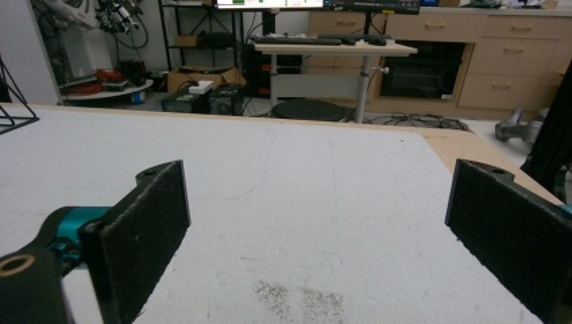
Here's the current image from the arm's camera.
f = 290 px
Q: Check which of the spot at column 213, row 192 and the spot at column 119, row 54 is farther from the camera.
A: the spot at column 119, row 54
Q: Please estimate how far the spot at column 524, row 84 lies from the spot at column 119, row 54.
A: 3831 millimeters
Q: So how far away from us is the spot at column 524, row 84 in this picture?
A: 2329 millimeters
Q: Checking: how far is the spot at column 41, row 39 from the spot at column 213, row 192?
A: 2487 millimeters
Q: Tell me if the spot at column 190, row 189 is beyond 200 millimeters from the camera. (yes/no)
A: yes
Q: What depth does the camera see the spot at column 147, row 281 at?
A: 70 millimeters
